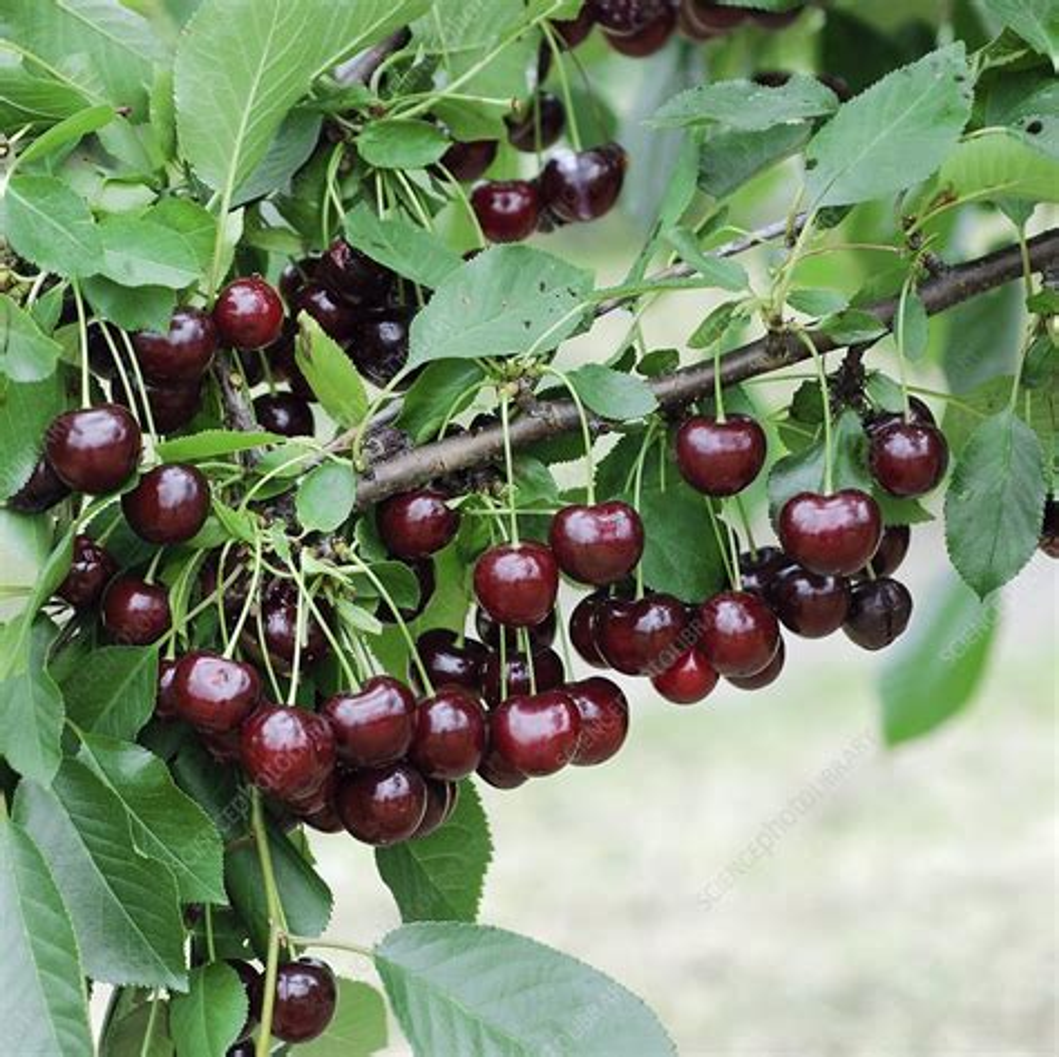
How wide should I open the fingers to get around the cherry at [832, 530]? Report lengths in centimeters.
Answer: 2.4 centimetres
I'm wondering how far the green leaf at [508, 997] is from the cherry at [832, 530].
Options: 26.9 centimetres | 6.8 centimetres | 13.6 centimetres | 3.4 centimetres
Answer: 13.6 centimetres
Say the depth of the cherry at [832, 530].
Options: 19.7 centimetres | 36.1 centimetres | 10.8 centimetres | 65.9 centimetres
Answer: 65.9 centimetres
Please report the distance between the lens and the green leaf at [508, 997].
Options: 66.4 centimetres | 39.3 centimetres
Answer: 66.4 centimetres
